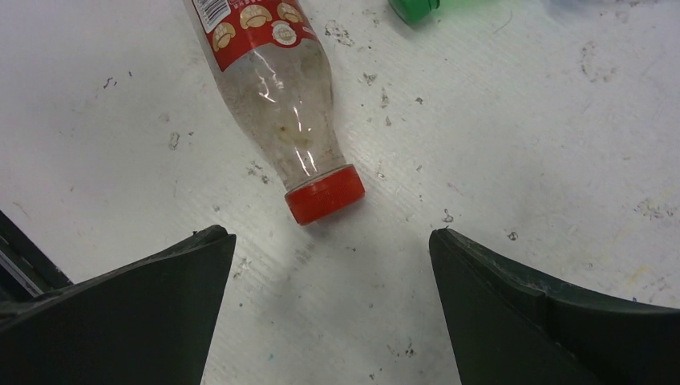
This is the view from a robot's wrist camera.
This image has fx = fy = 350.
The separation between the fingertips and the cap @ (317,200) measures 2 cm.
